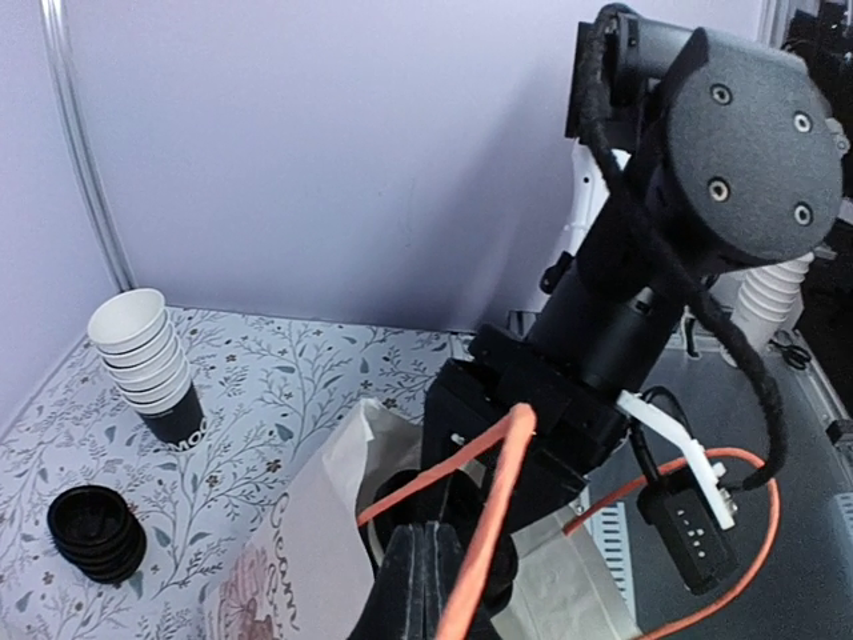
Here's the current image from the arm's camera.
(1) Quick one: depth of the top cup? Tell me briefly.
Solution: Close to 41 cm.
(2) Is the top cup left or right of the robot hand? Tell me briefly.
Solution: Pretty sure it's left.
